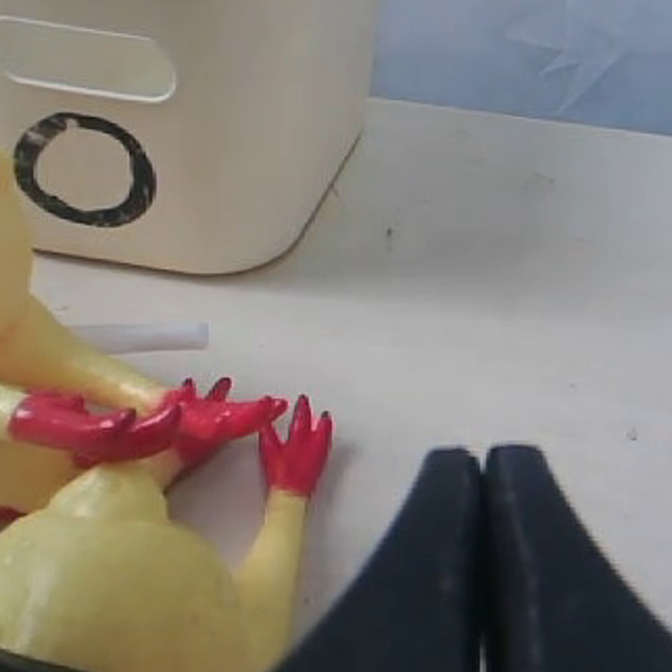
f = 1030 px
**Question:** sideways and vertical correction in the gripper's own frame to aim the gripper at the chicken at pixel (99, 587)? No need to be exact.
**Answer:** left: 9 cm; down: 9 cm

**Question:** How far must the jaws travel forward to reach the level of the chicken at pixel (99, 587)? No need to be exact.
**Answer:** 10 cm

